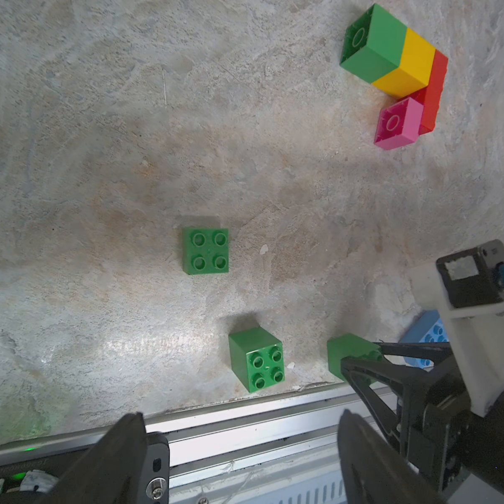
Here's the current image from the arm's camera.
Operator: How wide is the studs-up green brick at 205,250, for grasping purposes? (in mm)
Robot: 34
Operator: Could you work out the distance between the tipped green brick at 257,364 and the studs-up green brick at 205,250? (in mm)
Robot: 89
